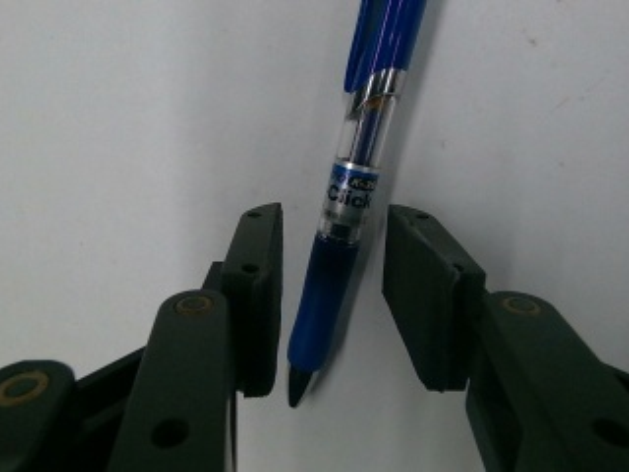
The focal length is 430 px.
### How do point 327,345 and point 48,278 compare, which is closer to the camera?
point 327,345

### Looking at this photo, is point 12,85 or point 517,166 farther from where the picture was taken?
point 12,85

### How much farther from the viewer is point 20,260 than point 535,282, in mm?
55

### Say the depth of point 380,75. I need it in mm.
99

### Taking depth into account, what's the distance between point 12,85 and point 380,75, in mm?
128

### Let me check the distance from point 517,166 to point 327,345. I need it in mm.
69

